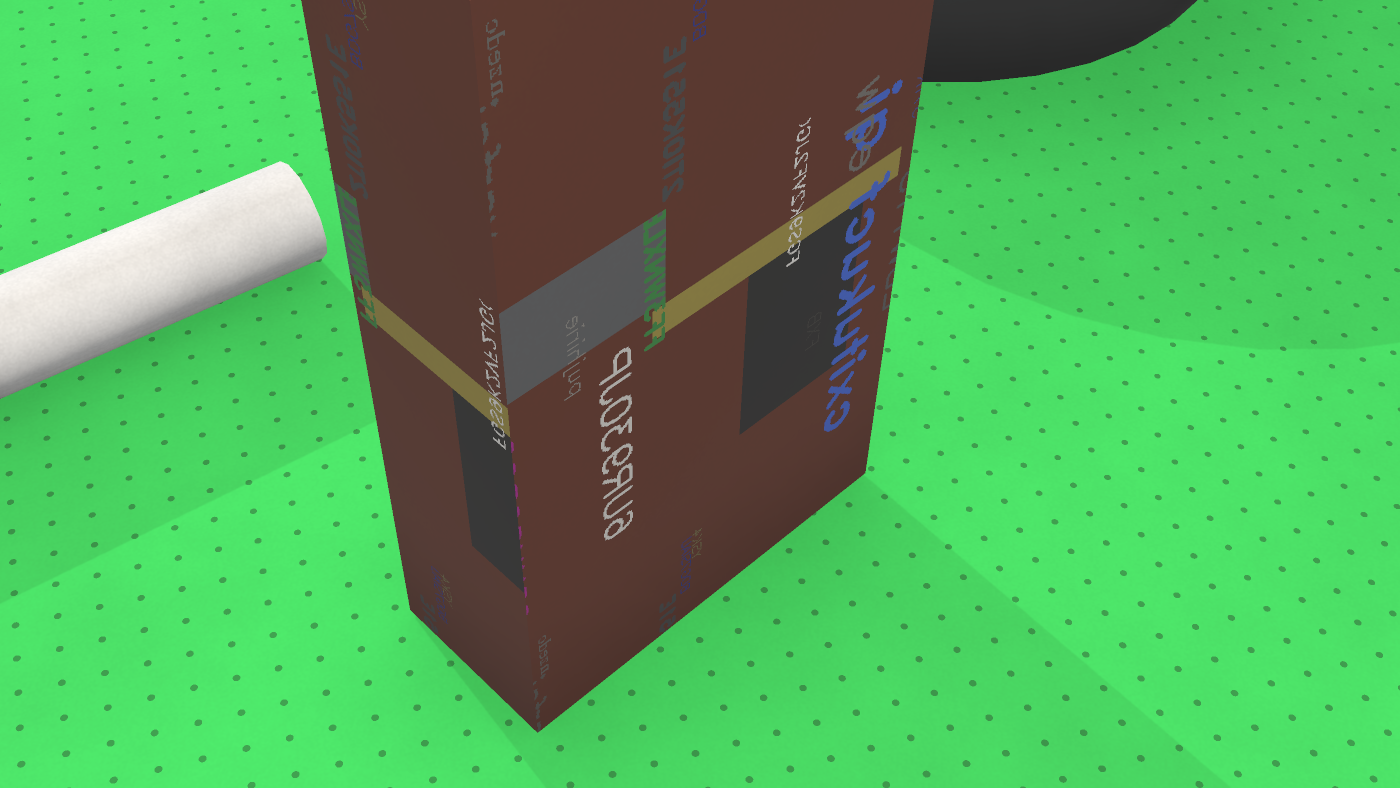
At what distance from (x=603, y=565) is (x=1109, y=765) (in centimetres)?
10.6

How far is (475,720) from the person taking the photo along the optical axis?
33.5 cm

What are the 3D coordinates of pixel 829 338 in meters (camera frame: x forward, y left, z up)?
(0.328, -0.025, 0.011)

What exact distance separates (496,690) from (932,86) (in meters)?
0.222

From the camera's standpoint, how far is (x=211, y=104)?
0.460 m

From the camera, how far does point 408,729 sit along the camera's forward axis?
333mm

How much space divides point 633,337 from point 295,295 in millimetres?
161

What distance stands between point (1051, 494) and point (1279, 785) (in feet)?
0.257

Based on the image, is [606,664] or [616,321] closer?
[616,321]

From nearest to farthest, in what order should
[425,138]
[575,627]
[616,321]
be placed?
[425,138], [616,321], [575,627]

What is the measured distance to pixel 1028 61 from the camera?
18.32 inches

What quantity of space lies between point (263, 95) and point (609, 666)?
0.208 meters

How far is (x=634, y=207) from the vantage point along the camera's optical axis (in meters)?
0.257

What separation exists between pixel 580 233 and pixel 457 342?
0.092ft

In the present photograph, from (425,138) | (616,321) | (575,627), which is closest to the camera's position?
(425,138)

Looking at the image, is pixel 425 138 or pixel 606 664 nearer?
pixel 425 138

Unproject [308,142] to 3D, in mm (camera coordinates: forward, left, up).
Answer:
(450, 102, 66)

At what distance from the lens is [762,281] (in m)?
0.298

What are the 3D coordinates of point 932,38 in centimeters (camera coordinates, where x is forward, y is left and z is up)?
(44.7, -6.0, 9.2)

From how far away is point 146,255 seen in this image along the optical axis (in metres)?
0.386

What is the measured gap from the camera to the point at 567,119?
23.4 cm

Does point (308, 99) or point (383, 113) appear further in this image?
point (308, 99)

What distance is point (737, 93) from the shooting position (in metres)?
0.260
